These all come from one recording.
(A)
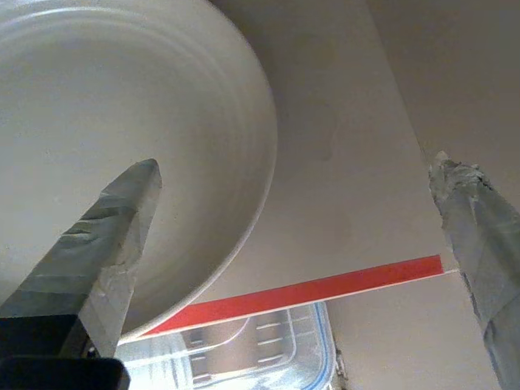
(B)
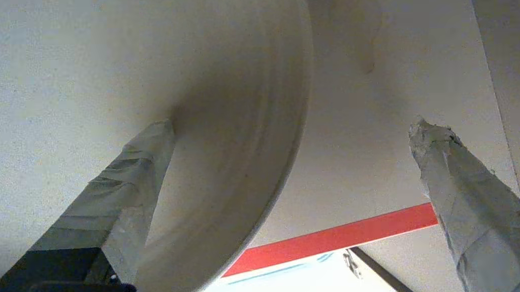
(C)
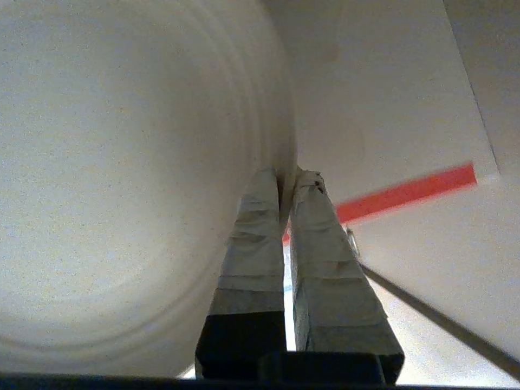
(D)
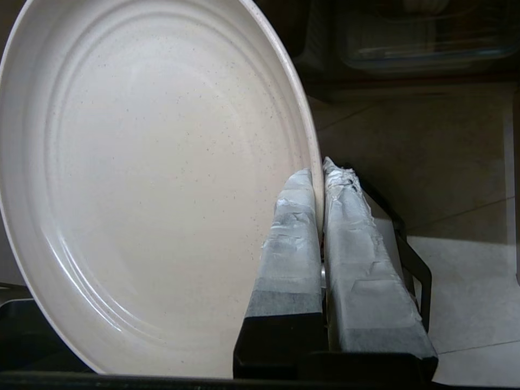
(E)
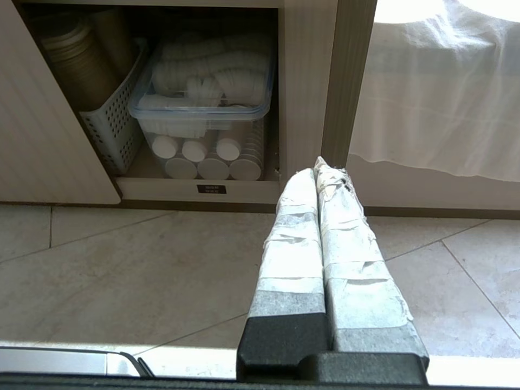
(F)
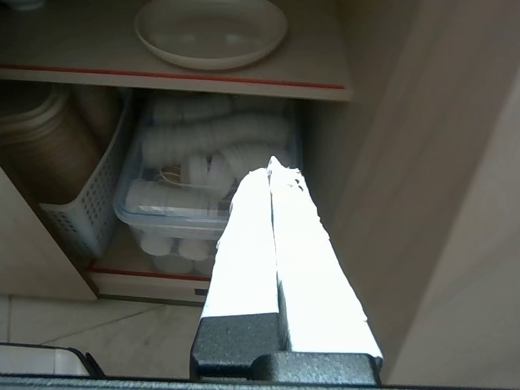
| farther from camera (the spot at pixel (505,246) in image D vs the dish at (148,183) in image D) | The spot at pixel (505,246) in image D |
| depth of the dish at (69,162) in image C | 0.16m |
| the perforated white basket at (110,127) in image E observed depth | 0.84m |
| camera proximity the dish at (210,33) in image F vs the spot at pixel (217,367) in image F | The spot at pixel (217,367) in image F |
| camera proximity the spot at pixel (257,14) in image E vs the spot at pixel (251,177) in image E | The spot at pixel (251,177) in image E |
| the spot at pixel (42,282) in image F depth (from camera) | 0.63m |
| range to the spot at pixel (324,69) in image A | 0.24m |
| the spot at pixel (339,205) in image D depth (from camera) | 0.11m |
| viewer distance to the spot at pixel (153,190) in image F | 0.56m |
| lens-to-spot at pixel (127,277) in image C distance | 0.17m |
